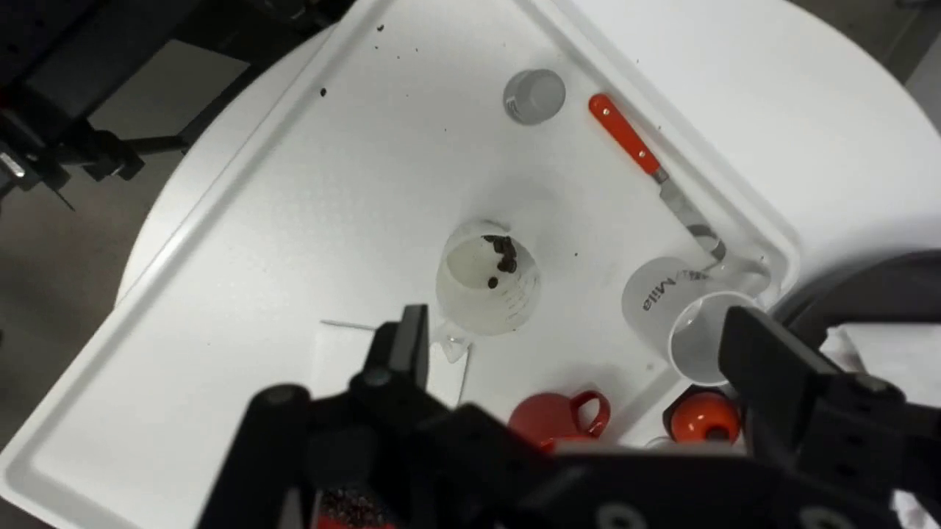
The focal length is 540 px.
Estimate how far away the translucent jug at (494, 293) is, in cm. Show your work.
Physical size ≈ 8.8 cm
Edges: (436, 288), (538, 297)
Size in the image = √((538 − 436)² + (297 − 288)²) = 102 px
Distance from the camera = focal length × physical size / size in the image = 540 × 8.8 / 102 = 46.6 cm
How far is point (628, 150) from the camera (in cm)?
47.3
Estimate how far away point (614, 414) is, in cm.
54.1
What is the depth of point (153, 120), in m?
1.182
